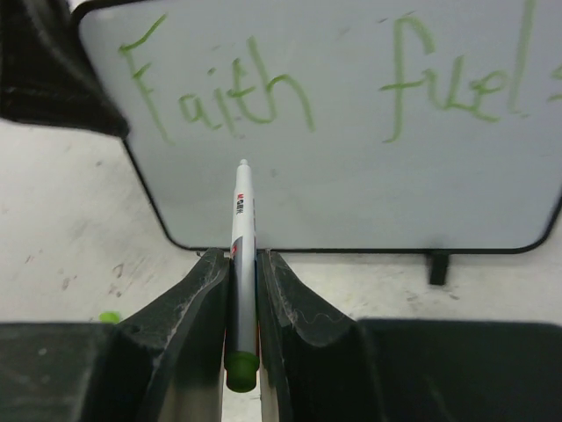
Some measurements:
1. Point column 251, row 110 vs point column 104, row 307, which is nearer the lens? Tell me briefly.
Should be point column 251, row 110.
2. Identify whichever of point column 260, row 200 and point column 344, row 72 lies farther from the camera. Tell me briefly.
It would be point column 260, row 200.
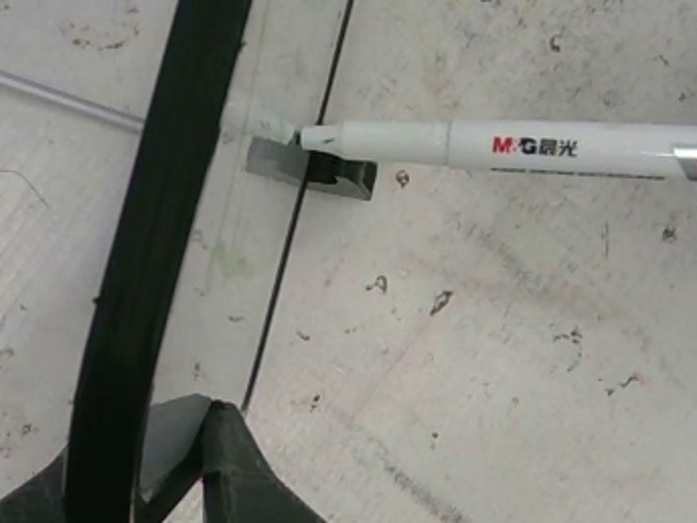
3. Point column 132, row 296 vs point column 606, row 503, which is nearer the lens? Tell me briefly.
Should be point column 132, row 296.
